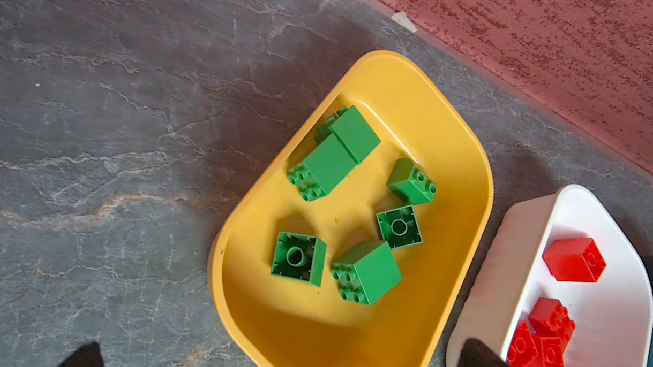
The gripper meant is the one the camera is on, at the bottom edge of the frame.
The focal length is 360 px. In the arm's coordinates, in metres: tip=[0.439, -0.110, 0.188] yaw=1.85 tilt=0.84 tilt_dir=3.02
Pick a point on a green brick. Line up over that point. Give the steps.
Green brick: at (364, 270)
Spot straight below the gripper: (172, 308)
Gap right in the image ≈ 0.134 m
Gap up in the image ≈ 0.022 m
Image right, in the arm's axes = (cos(yaw), sin(yaw)) = (cos(1.85), sin(1.85)) = (-0.276, 0.961)
Image up, in the arm's axes = (-sin(yaw), cos(yaw)) = (-0.961, -0.276)
Move = gap right × image right + gap up × image up = 0.134 × (-0.276, 0.961) + 0.022 × (-0.961, -0.276) = (-0.058, 0.123) m
New position = tip + move = (0.439, -0.110) + (-0.058, 0.123) = (0.381, 0.013) m
Distance to move = √((-0.058)² + 0.123²) = 0.136 m
Lined up before moving (within 0.02 m)? 0.136 ≥ 0.02, so no
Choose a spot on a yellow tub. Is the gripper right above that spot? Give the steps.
Yellow tub: at (346, 355)
Spot straight below the gripper: (172, 308)
Gap right in the image ≈ 0.133 m
Gap up in the image ≈ -0.037 m
Image right, in the arm's axes = (cos(yaw), sin(yaw)) = (cos(1.85), sin(1.85)) = (-0.276, 0.961)
Image up, in the arm's axes = (-sin(yaw), cos(yaw)) = (-0.961, -0.276)
Move = gap right × image right + gap up × image up = 0.133 × (-0.276, 0.961) + (-0.037) × (-0.961, -0.276) = (-0.001, 0.138) m
New position = tip + move = (0.439, -0.110) + (-0.001, 0.138) = (0.438, 0.028) m
Distance to move = √((-0.001)² + 0.138²) = 0.138 m
Lined up (within 0.02 m)? 0.138 ≥ 0.02, so no
